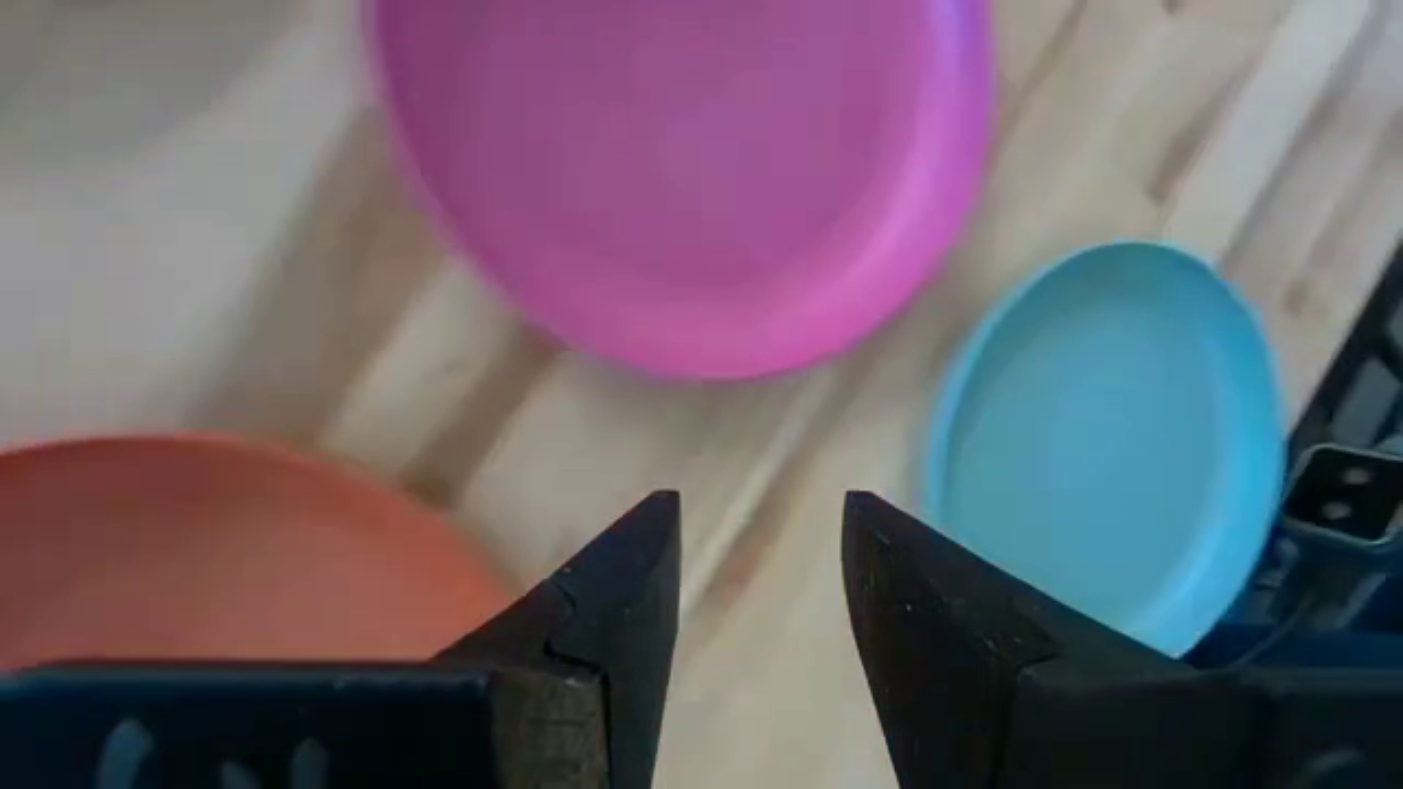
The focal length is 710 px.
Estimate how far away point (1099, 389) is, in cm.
30.3
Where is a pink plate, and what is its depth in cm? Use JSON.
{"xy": [682, 163], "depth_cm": 23.4}
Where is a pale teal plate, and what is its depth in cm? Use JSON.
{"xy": [1108, 439], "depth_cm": 30.8}
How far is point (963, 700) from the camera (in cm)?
6.8
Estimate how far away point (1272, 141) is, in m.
0.32
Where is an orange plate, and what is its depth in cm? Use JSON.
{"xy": [220, 546], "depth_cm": 20.0}
